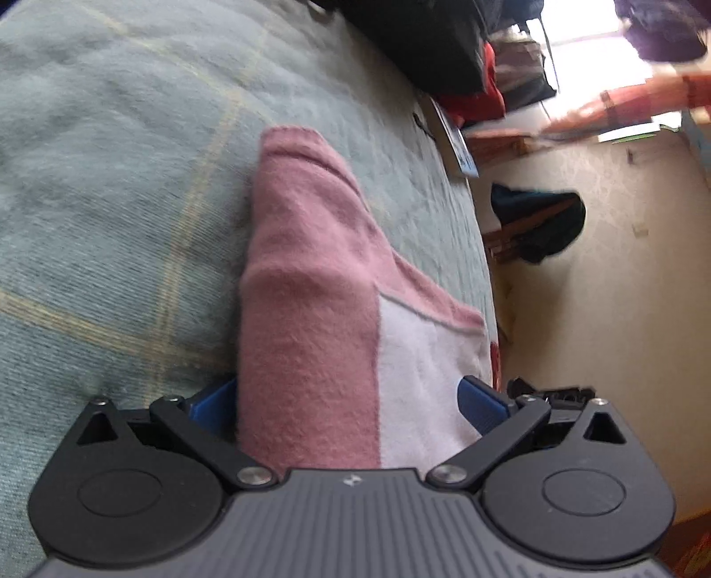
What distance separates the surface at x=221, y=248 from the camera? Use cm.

The surface at x=221, y=248 sits about 14.3 centimeters away.

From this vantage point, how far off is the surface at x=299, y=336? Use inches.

4.8 inches, roughly.

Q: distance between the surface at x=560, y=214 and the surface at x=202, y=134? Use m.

I'd say 1.382 meters.

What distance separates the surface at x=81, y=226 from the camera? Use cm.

The camera is 8.9 centimeters from the surface at x=81, y=226.

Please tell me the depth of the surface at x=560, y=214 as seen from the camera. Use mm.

Approximately 1131 millimeters.

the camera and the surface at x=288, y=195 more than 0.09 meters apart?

Yep

